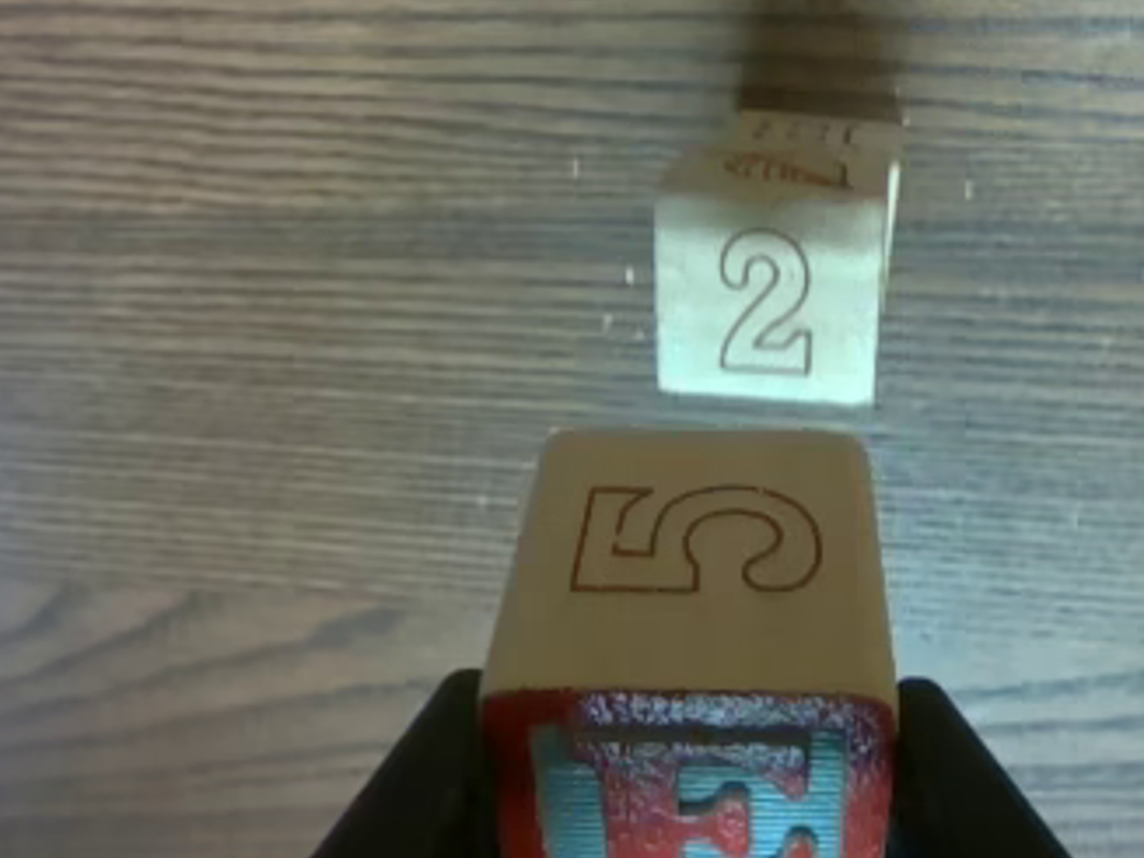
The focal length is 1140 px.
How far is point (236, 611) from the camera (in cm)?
26.1
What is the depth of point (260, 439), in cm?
24.4
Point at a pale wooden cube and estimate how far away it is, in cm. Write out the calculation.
Position in the image: (778, 201)
Edge pixels: (656, 248), (886, 265)
Span in pixels = √((886 - 656)² + (265 - 248)²) = 231 px
Real span ≈ 3.0 cm
Depth = focal length · real span / span in pixels = 1140 · 3.0 / 231 = 14.8 cm
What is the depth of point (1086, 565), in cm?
22.5
